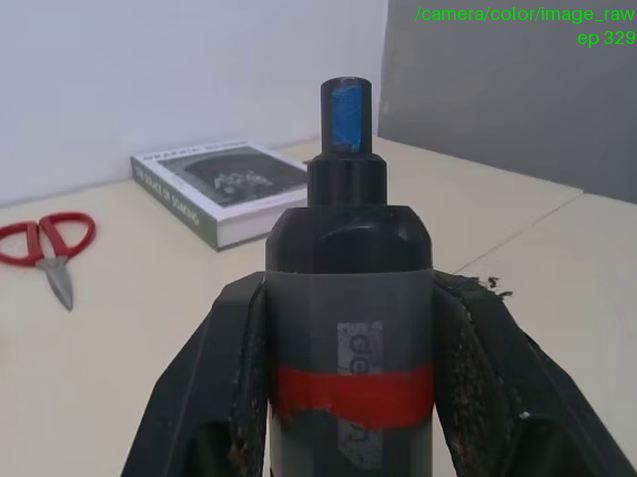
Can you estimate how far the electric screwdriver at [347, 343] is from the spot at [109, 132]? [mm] 517
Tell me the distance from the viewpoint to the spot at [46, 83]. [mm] 445
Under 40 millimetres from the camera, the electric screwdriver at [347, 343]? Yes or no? No.
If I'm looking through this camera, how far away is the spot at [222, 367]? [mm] 64
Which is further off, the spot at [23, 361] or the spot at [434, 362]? spot at [23, 361]
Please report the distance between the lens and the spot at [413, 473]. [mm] 79
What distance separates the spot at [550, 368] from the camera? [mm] 63
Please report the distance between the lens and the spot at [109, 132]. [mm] 504
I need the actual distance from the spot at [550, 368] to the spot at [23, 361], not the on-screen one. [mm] 290
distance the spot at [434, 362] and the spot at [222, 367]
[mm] 41
